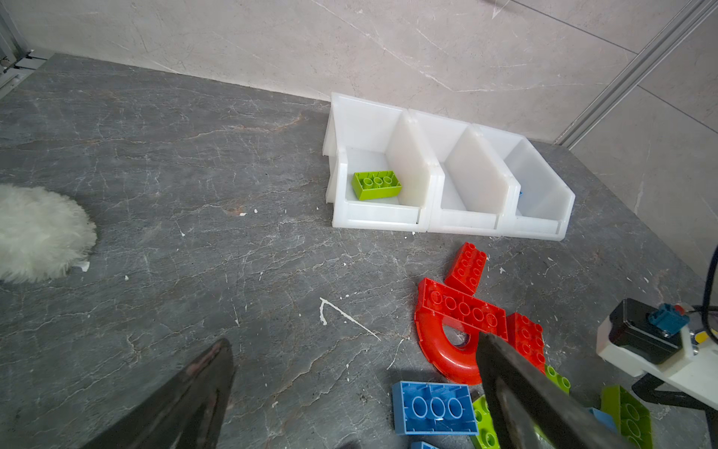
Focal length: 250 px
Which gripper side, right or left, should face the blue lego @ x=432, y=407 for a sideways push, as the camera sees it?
right
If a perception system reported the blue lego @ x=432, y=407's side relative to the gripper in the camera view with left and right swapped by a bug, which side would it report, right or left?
left
